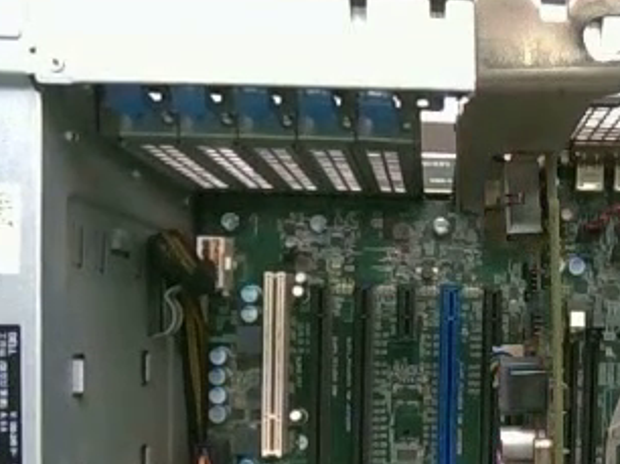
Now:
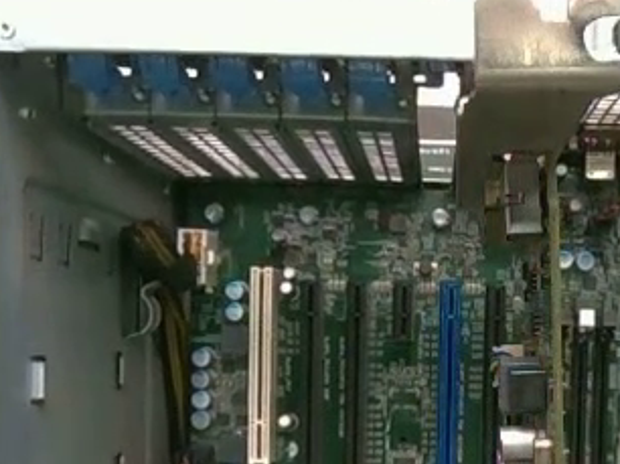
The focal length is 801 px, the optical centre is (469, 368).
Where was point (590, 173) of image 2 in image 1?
[580, 185]
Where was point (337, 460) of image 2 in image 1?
[344, 452]
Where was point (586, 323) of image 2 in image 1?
[577, 324]
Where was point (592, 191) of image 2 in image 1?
[583, 201]
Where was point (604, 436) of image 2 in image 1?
[594, 430]
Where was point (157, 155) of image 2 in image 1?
[180, 169]
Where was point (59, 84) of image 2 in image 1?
[96, 107]
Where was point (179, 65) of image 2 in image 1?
[206, 94]
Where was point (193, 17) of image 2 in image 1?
[222, 52]
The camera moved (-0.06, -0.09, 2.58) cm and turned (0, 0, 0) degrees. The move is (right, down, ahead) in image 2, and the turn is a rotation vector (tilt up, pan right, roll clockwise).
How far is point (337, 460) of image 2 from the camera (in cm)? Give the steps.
In image 1: (344, 452)
Lens distortion: small
Corrected for the turn = (344, 452) rotated by (0, 0, 0) degrees = (344, 452)
Disparity in y = 452 - 460 = -8 px, too small to triangulate
Depth ≈ 35.7 cm
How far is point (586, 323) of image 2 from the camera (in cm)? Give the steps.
In image 1: (577, 324)
Lens distortion: small
Corrected for the turn = (577, 324) rotated by (0, 0, 0) degrees = (577, 324)
Disparity in x = 577 - 586 = -9 px, too small to triangulate
Depth ≈ 34.0 cm
